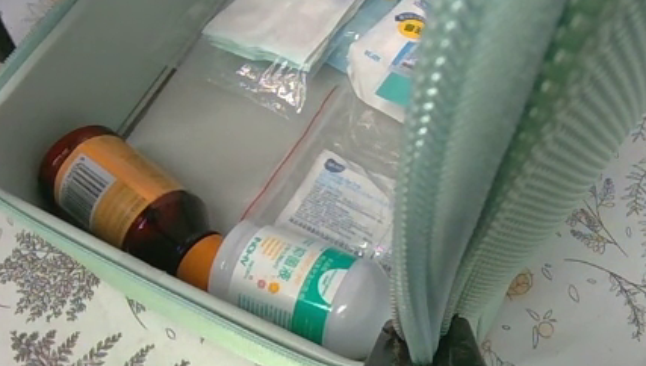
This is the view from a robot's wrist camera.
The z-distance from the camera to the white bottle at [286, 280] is 10.7 in.
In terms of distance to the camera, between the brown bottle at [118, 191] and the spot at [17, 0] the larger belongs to the spot at [17, 0].
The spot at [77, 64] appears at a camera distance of 13.0 in.
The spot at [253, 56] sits 14.2 in from the camera.
